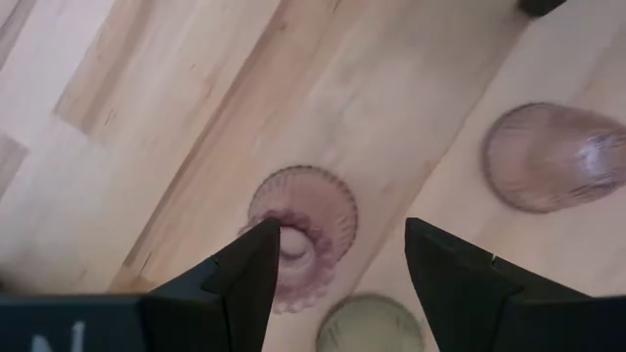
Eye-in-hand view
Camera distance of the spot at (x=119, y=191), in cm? about 21.0 centimetres
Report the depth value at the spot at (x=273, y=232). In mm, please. about 94 millimetres
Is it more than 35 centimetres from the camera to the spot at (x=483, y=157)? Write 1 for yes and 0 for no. 0
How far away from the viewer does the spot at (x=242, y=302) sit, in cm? about 6.8 centimetres
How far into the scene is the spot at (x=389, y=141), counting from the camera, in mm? about 202 millimetres
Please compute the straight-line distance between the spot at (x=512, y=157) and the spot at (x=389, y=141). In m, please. about 0.077 metres
